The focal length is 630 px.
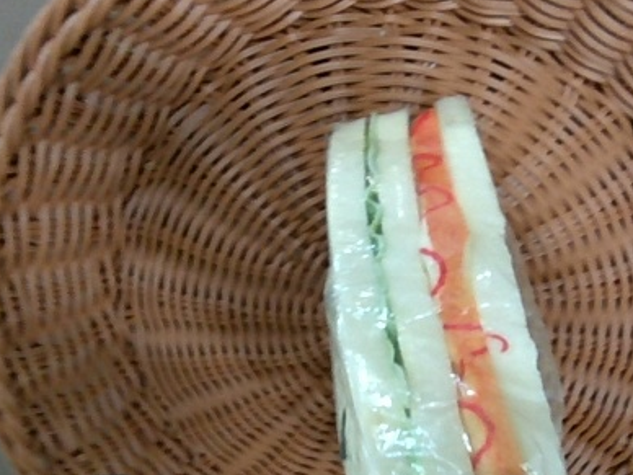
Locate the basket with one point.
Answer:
(139, 211)

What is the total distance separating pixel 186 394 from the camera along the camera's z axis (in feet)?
0.879

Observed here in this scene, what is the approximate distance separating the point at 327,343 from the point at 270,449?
0.056 metres

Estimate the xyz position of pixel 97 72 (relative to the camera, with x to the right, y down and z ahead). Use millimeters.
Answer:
(-70, -53, 215)

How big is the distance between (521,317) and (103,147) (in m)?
0.159

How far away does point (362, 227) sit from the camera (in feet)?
0.598

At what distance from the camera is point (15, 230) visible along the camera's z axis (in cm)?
23.2

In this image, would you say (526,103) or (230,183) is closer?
(526,103)

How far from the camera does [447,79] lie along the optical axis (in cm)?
22.2

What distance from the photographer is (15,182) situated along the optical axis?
22.4cm

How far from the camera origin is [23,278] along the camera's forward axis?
0.238 m

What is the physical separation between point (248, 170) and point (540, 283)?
0.118m

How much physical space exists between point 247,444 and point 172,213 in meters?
0.103

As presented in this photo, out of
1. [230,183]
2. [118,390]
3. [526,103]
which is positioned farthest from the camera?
[118,390]

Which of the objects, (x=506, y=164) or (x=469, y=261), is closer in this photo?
(x=469, y=261)

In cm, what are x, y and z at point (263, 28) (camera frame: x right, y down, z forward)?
(-1.8, -7.2, 22.9)

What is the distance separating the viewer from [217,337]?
0.260 meters

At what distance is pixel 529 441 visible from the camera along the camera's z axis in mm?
153
